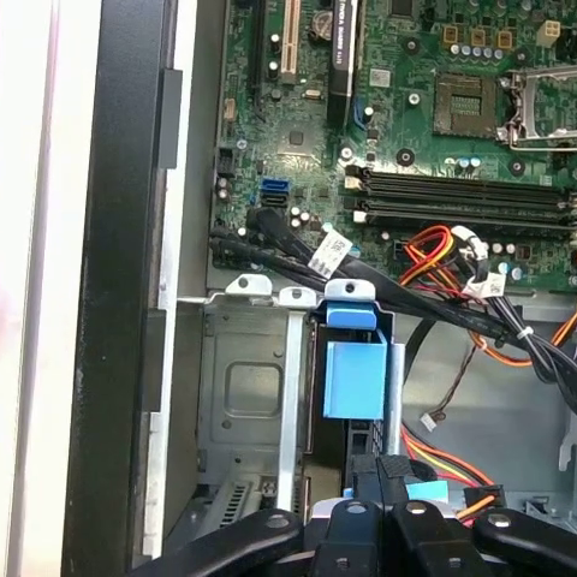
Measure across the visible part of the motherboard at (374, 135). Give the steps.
Physical size ≈ 22.6 cm
Opposite edges: (219, 128), (568, 145)
Apparent size = √((568 − 219)² + (145 − 128)²) = 349 px
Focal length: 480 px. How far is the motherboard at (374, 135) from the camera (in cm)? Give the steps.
Depth = focal length × physical size / apparent size = 480 × 22.6 / 349 = 31.1 cm
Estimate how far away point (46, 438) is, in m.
0.307
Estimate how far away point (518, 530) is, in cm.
10.5
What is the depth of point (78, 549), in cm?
13.9
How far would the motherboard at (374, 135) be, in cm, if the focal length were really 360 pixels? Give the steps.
Depth = focal length × physical size / apparent size = 360 × 22.6 / 349 = 23.3 cm
